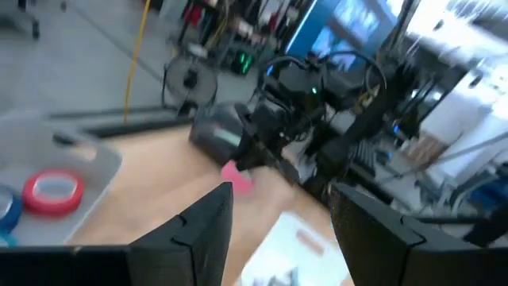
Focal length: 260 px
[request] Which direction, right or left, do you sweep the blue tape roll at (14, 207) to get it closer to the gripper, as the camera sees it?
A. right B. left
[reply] A. right
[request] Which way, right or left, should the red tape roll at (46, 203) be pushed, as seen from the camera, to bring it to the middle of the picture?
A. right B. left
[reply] A. right
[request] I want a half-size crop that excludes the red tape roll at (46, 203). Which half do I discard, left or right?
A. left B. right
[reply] A. left
